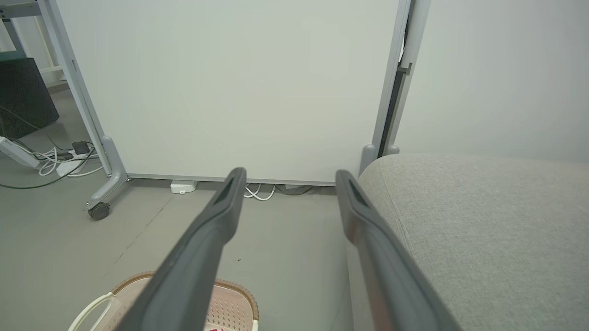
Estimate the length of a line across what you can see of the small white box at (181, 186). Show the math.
True size ≈ 9.5 cm
Edges: (170, 186), (195, 188)
Size in pixels = √((195 − 170)² + (188 − 186)²) = 25 px
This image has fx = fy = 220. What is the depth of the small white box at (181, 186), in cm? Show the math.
Depth = focal length × true size ÷ size in pixels = 220 × 9.5 ÷ 25 = 83.6 cm
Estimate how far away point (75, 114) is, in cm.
173.5
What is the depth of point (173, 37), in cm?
61.4
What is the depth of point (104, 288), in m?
0.56
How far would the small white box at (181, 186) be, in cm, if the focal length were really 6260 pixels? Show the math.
Depth = focal length × true size ÷ size in pixels = 6260 × 9.5 ÷ 25 = 2378.8 cm
